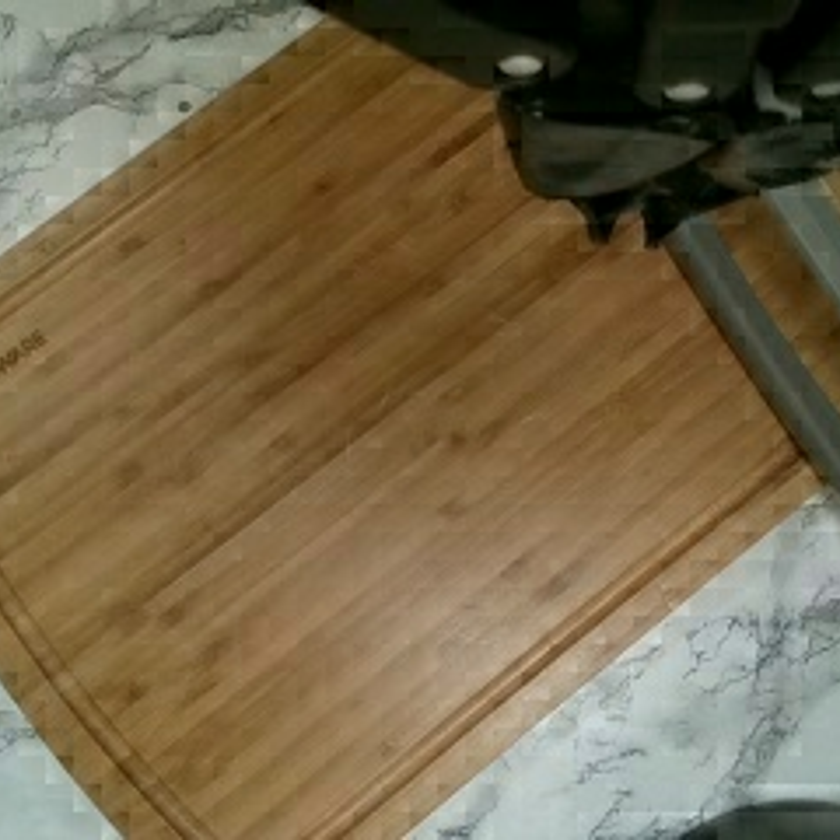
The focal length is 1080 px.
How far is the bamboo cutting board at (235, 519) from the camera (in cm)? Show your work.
Actual span ≈ 30.3 cm
Edges: (13, 686), (599, 249)
Span in the image = √((599 - 13)² + (686 - 249)²) = 731 px
Depth = focal length × actual span / span in the image = 1080 × 30.3 / 731 = 44.8 cm
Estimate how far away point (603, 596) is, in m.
0.44
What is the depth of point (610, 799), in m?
0.44
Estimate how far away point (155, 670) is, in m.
0.44
